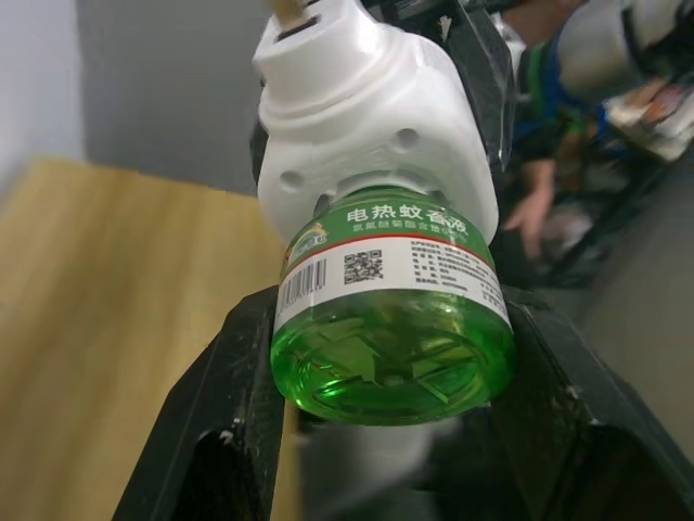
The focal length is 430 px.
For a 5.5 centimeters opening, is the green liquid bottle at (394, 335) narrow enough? yes
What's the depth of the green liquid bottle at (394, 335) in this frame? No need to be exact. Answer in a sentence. The distance from the camera to the green liquid bottle at (394, 335) is 0.06 meters.
